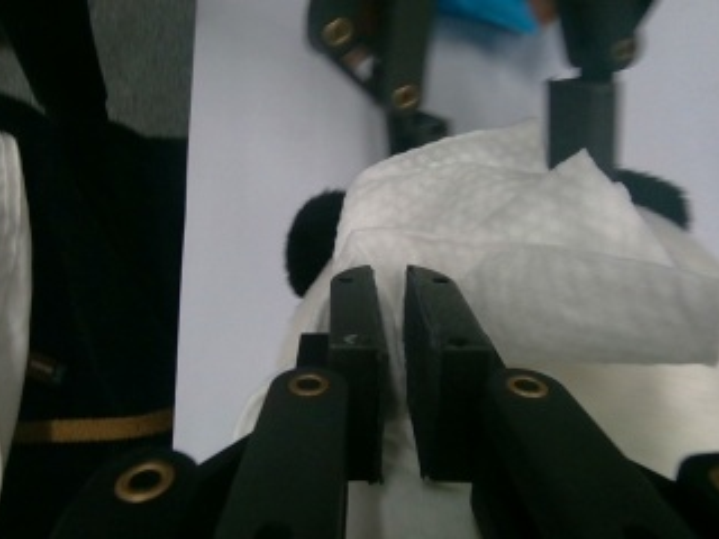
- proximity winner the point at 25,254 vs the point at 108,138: point at 25,254
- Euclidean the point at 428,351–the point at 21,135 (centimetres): 29
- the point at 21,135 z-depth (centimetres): 27
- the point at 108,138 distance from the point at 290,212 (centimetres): 19
